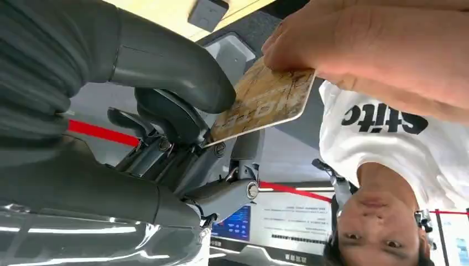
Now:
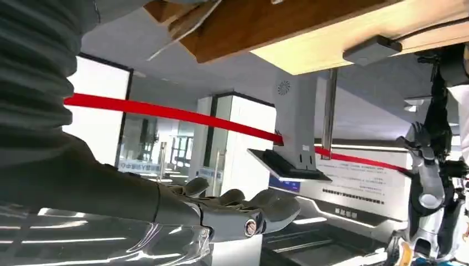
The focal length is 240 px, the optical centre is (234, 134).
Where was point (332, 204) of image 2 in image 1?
[282, 250]
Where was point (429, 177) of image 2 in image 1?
[342, 193]
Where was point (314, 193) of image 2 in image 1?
[264, 240]
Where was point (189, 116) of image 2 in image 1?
[92, 131]
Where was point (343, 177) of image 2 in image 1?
[290, 220]
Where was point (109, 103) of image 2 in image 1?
out of view
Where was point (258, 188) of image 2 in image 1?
hidden
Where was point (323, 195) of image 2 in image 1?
[272, 241]
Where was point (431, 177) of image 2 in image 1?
[344, 193]
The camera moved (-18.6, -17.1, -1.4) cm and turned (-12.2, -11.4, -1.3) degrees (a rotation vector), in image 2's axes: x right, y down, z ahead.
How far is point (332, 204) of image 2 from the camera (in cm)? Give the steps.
Same point in image 1: (282, 250)
Lens distortion: small
Without the rotation = (282, 250) rotated by (12.2, 11.4, 1.3) degrees = (327, 198)
Parallax in y = 198 - 204 = -6 px, too small to triangulate
Depth ≈ 730.9 cm
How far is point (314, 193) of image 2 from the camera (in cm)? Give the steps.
Same point in image 1: (264, 240)
Lens distortion: small
Without the rotation = (264, 240) rotated by (12.2, 11.4, 1.3) degrees = (309, 188)
Parallax in x = 309 - 314 = -5 px, too small to triangulate
Depth ≈ 780.6 cm
